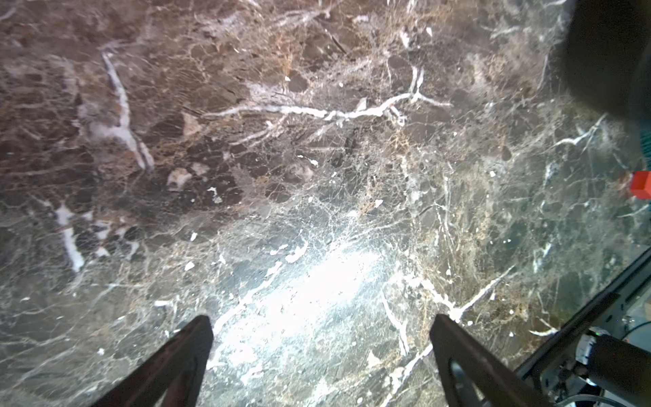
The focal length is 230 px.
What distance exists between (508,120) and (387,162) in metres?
0.166

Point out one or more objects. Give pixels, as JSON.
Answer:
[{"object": "red cube", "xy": [639, 184]}]

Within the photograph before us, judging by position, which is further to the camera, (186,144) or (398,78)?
(398,78)

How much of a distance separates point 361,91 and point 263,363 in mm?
227

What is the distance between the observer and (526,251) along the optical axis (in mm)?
278

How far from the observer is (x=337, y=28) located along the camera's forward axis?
7.52 inches

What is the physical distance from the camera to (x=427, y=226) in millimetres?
229

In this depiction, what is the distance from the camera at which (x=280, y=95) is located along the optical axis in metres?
0.178

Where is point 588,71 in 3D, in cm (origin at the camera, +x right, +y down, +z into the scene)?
(35.6, -15.8, 30.2)

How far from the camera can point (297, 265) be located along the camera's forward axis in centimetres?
18.9

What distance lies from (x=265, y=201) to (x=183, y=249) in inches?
2.54

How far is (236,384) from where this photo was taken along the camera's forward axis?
17.7 cm

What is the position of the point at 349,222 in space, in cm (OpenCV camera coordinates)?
(2.6, 2.0, 20.2)

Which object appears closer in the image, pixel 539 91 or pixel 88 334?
pixel 88 334

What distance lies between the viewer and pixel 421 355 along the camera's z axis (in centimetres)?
23.4

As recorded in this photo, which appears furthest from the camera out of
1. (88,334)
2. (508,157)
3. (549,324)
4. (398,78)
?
(549,324)

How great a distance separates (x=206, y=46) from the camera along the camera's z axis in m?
0.161

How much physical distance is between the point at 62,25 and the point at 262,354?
24.4 cm
